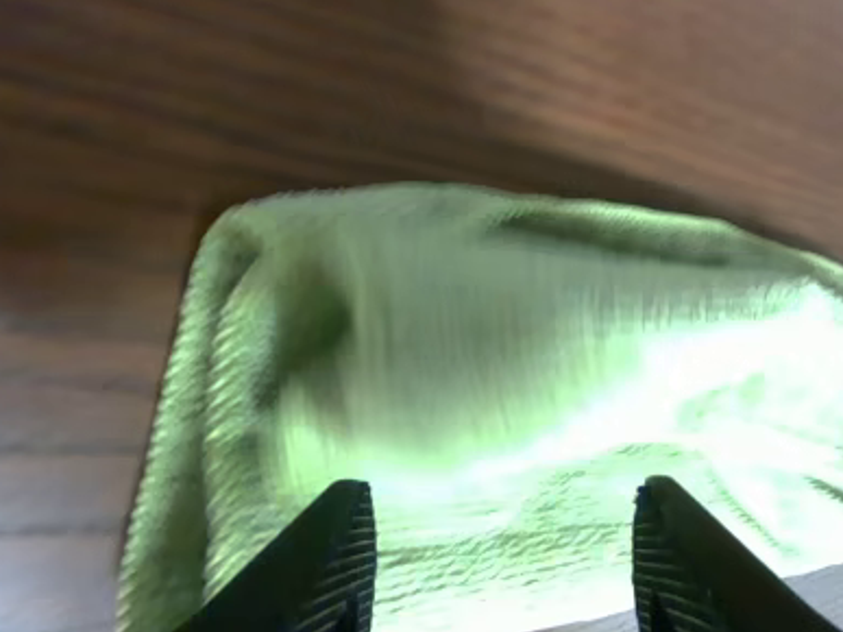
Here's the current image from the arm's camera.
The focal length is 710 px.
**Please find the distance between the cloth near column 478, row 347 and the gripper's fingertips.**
5.5 centimeters.

